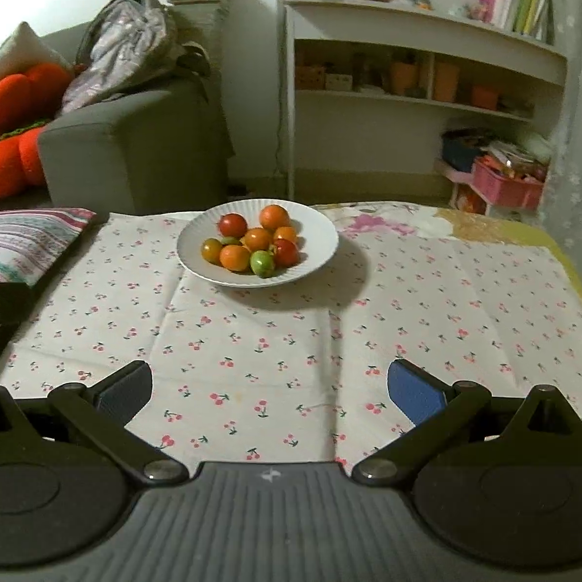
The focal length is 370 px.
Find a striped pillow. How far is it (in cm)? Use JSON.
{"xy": [15, 244], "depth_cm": 44.7}
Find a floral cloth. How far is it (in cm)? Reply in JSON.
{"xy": [276, 375], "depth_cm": 34.6}
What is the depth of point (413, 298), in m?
0.43
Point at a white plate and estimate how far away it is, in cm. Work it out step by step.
Pixel: (317, 233)
Edge pixels: (176, 249), (337, 237)
Size in the image = sqrt((337 - 176)^2 + (249 - 237)^2) = 161 px
Physical size: about 20.9 cm
Depth = focal length * physical size / size in the image = 370 * 20.9 / 161 = 48.0 cm
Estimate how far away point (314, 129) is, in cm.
132.7
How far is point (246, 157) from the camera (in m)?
1.37
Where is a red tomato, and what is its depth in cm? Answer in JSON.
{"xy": [284, 251], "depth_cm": 44.2}
